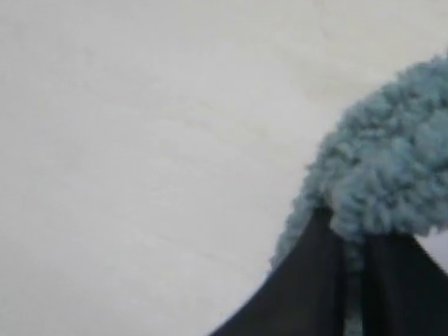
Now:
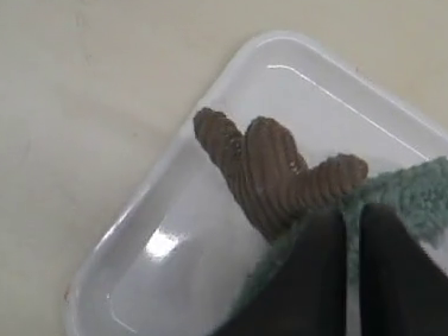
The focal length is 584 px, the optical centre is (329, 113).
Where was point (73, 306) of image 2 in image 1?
hidden
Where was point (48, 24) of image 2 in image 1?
[285, 3]
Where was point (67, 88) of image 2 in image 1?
[307, 63]
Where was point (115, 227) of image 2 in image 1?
hidden
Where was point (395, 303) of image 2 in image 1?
on the gripper
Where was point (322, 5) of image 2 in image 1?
out of view
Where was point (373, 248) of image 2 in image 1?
on the gripper
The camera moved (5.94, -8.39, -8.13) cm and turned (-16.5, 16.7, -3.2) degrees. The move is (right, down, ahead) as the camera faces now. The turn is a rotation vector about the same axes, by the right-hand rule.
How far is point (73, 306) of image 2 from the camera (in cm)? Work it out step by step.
Same point in image 1: hidden, so can't triangulate
Depth by eye: about 28.1 cm
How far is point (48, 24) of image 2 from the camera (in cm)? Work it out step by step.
Same point in image 1: (285, 3)
Lens distortion: small
Corrected for the turn = (285, 3) rotated by (16.5, -16.7, 3.2) degrees = (101, -212)
Disparity in y = -212 - 24 = -236 px
Pixels from centre = -212 - 113 = -325 px
Depth = (focal length * move down - pixels from centre * move ahead) / disparity = (584 * (-8.39) - (-325) * (-8.13)) / (-236) = (-4899.76 - 2642.25) / (-236) = -7542.01 / (-236) = 32.0 cm
